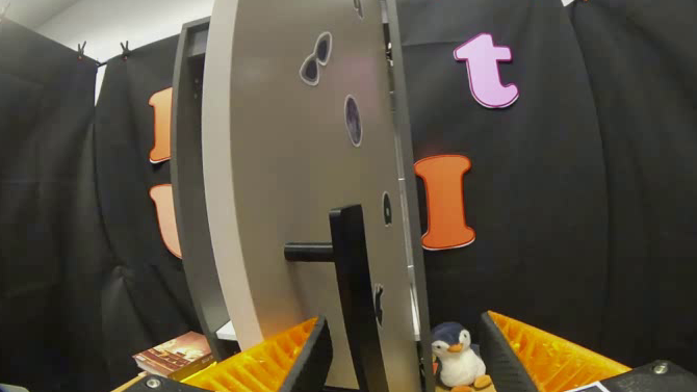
- Which is farther away in this picture, the small plush penguin located at (459, 361) or the point at (133, 86)?
= point at (133, 86)
- Which is closer to the camera if you compare the point at (521, 197) and the brown book located at (175, 355)?
= brown book located at (175, 355)
- which one is more distant the point at (655, 251) or the point at (233, 377)
= point at (655, 251)
- distance camera the point at (541, 221)
Report lengths in metres. No need to be exact. Digits only.
= 0.86
- How far back from the lens is the point at (566, 230)? Report lengths in metres. No need to be exact. Digits only.
= 0.83
- Work out how far the point at (637, 97) is from the camera's viewpoint. Report lengths in metres. No need to be exact. Digits only.
= 0.66
